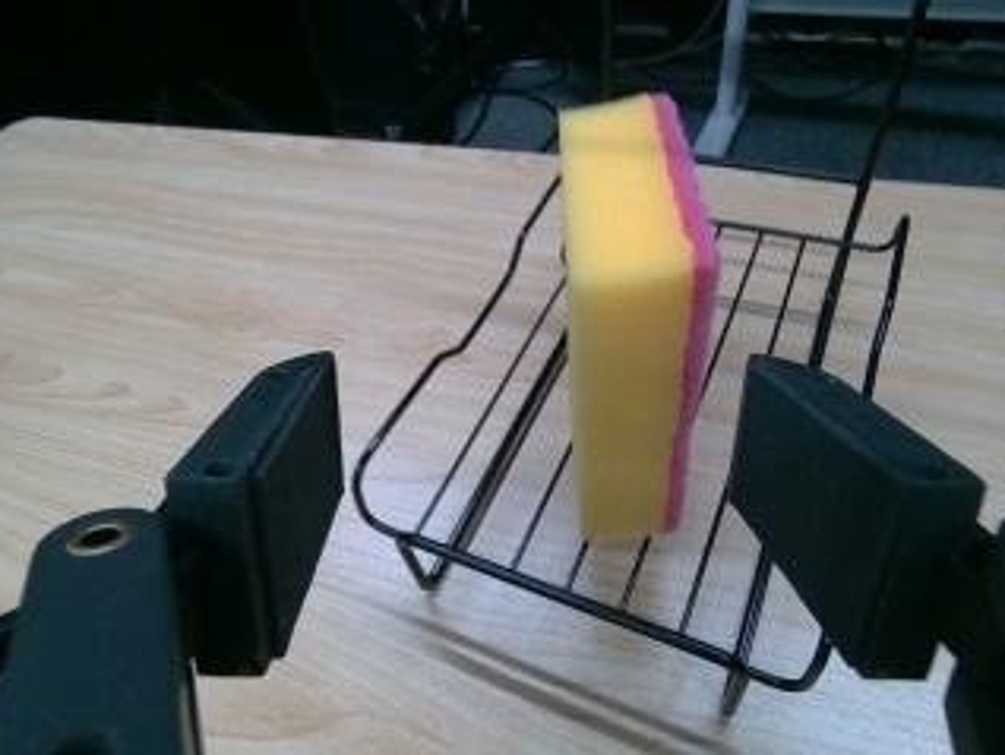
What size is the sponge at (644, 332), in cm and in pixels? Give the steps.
Physical span ≈ 12.3 cm
Opposite edges: (635, 96), (652, 532)
Apparent span = √((652 − 635)² + (532 − 96)²) = 436 px
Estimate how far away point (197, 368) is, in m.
0.35
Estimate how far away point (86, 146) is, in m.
0.55
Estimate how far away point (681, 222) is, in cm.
14.2
